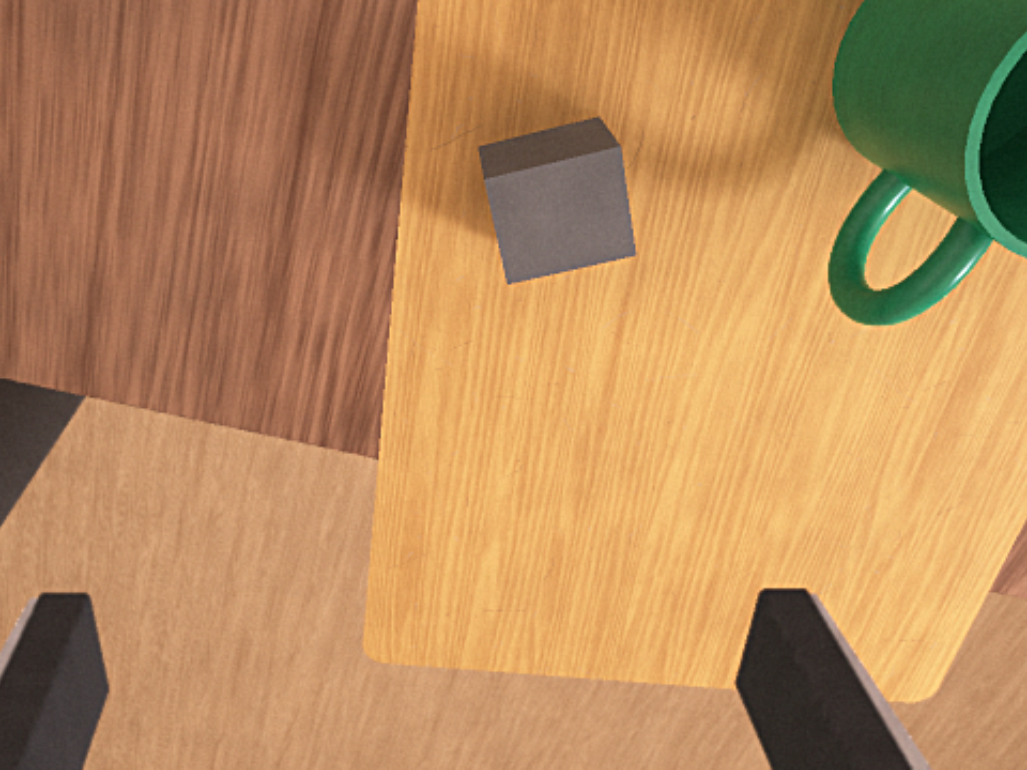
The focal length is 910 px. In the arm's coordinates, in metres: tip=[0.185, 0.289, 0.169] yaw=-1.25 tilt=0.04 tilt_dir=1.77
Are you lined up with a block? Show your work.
Block: pixel (559, 199)
Where the gripper would land: (425, 230)
Error right in the image ≈ 0.036 m
Error up in the image ≈ 0.022 m
Image right, in the arm's axes = (cos(yaw), sin(yaw)) = (cos(-1.25), sin(-1.25)) = (0.315, -0.949)
Image up, in the arm's axes = (-sin(yaw), cos(yaw)) = (0.949, 0.315)
Move = error right * image right + error up * image up = 0.036 * (0.315, -0.949) + 0.022 * (0.949, 0.315) = (0.032, -0.027) m
Target = tip + move = (0.185, 0.289) + (0.032, -0.027) = (0.217, 0.262) m
Distance to move = sqrt(0.032^2 + (-0.027)^2) = 0.042 m
Lined up (within 0.02 m)? 0.042 >= 0.02, so no
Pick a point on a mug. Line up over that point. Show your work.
Mug: pixel (931, 127)
Where the gripper would land: (425, 230)
Error right in the image ≈ 0.119 m
Error up in the image ≈ 0.050 m
Image right, in the arm's axes = (cos(yaw), sin(yaw)) = (cos(-1.25), sin(-1.25)) = (0.315, -0.949)
Image up, in the arm's axes = (-sin(yaw), cos(yaw)) = (0.949, 0.315)
Move = error right * image right + error up * image up = 0.119 * (0.315, -0.949) + 0.050 * (0.949, 0.315) = (0.085, -0.097) m
Target = tip + move = (0.185, 0.289) + (0.085, -0.097) = (0.270, 0.192) m
Distance to move = sqrt(0.085^2 + (-0.097)^2) = 0.129 m
Already lined up (within 0.02 m)? 0.129 >= 0.02, so no
